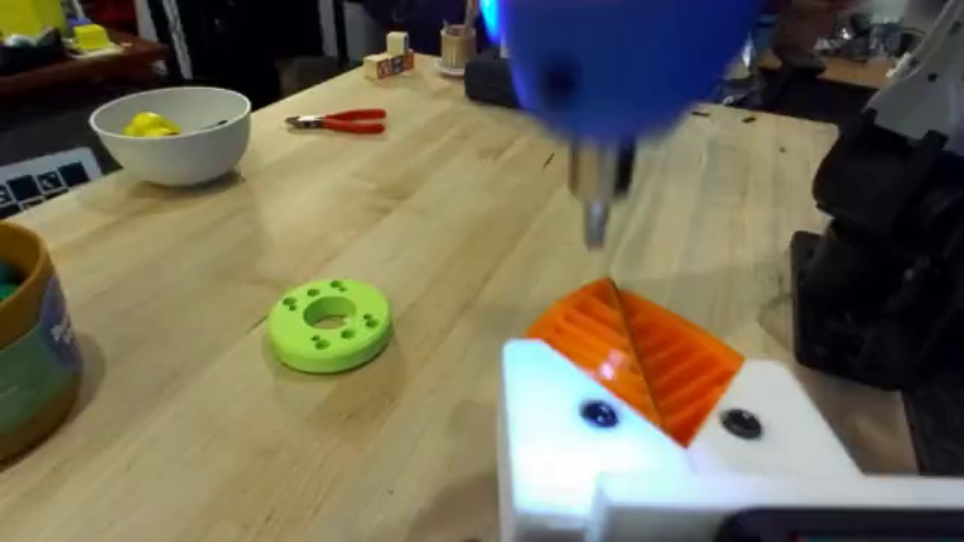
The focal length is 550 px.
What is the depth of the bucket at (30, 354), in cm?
32.8
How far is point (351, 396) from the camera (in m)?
0.37
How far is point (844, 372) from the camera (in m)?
0.40
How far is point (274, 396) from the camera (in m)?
0.36
